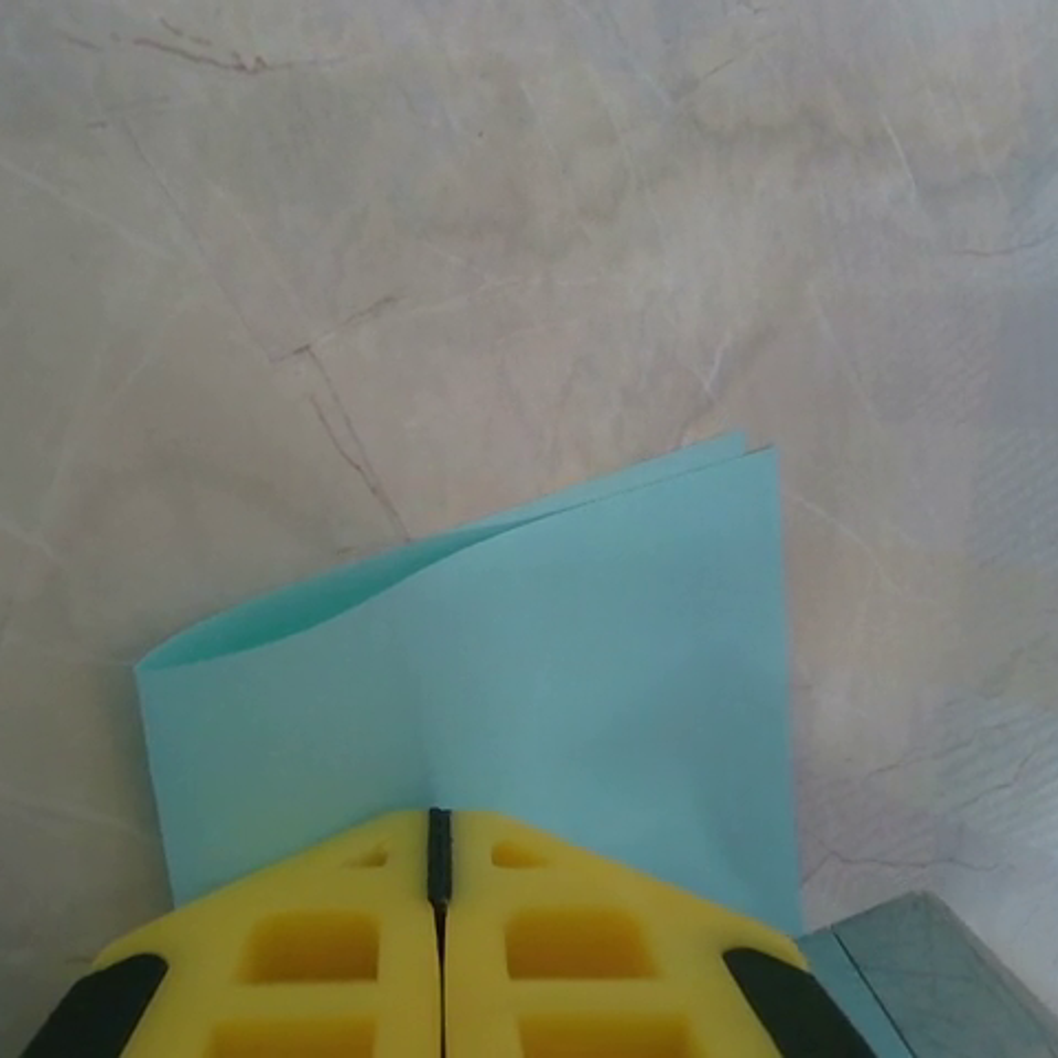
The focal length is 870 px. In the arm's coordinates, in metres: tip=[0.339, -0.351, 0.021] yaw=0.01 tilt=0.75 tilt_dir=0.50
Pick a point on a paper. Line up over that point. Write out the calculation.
Paper: at (565, 662)
Where the gripper would land: (423, 849)
Error right in the picture ≈ 0.021 m
Error up in the picture ≈ 0.018 m
Picture right, in the arm's axes = (cos(yaw), sin(yaw)) = (cos(0.01), sin(0.01)) = (1.000, 0.010)
Picture up, in the arm's axes = (-sin(yaw), cos(yaw)) = (-0.010, 1.000)
Move = error right · picture right + error up · picture up = 0.021 · (1.000, 0.010) + 0.018 · (-0.010, 1.000) = (0.021, 0.018) m
Target = tip + move = (0.339, -0.351) + (0.021, 0.018) = (0.360, -0.333) m
Length of the move = √(0.021² + 0.018²) = 0.028 m
Lined up before moving (within 0.02 m)? 0.028 ≥ 0.02, so no
